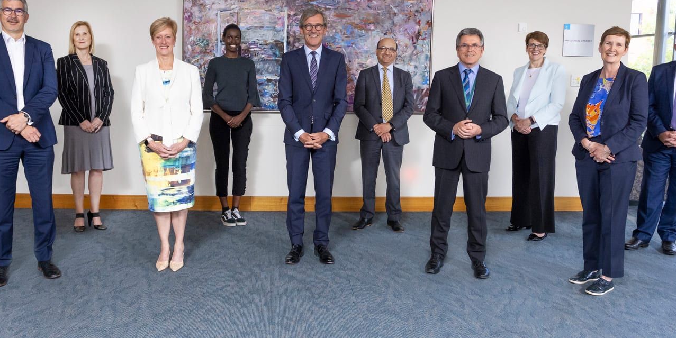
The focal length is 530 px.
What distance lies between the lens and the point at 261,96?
5572 mm

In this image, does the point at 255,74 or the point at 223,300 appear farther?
the point at 255,74

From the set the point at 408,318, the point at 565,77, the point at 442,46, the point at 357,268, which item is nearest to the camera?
the point at 408,318

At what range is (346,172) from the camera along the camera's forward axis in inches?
231

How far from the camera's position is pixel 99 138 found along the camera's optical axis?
4.82 metres

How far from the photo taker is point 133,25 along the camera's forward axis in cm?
541

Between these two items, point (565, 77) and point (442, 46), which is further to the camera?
point (442, 46)

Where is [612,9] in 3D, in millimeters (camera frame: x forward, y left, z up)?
(5961, -3019, 1772)

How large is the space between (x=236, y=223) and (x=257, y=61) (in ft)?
5.54

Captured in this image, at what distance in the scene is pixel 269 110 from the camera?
18.4ft

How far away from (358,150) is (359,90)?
87cm

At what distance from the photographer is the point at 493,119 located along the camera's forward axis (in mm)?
3813

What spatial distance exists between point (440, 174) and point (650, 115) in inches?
86.3

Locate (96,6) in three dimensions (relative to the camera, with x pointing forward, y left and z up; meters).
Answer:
(5.36, 2.55, 1.72)

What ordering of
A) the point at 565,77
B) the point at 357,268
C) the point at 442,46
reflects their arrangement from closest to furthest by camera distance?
the point at 357,268 → the point at 565,77 → the point at 442,46

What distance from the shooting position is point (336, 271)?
402 centimetres

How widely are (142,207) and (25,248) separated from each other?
152 cm

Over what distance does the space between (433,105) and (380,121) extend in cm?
126

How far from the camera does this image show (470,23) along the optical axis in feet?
18.9

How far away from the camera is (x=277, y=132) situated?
5.68 metres

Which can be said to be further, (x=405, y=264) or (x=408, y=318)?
(x=405, y=264)

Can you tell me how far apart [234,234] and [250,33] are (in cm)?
208

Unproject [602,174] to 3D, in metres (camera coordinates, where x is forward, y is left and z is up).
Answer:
(3.69, -1.77, -0.03)
